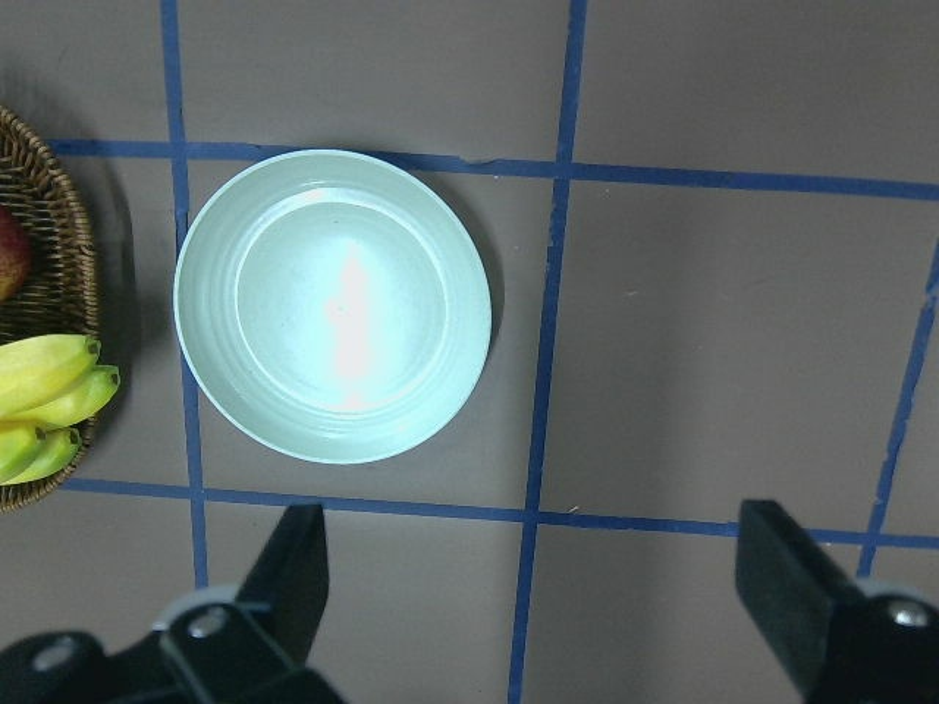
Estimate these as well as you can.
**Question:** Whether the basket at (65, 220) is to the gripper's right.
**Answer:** no

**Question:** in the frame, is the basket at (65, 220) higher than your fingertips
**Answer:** yes

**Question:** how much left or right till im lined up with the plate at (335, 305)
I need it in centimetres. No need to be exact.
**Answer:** left by 11cm

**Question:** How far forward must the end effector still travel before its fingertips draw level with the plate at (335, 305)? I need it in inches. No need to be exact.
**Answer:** 11in

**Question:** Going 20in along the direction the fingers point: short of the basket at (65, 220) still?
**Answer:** no

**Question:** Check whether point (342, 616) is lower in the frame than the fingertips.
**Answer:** yes

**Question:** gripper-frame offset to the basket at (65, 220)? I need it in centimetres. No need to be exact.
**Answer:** left by 27cm, up by 6cm, forward by 28cm

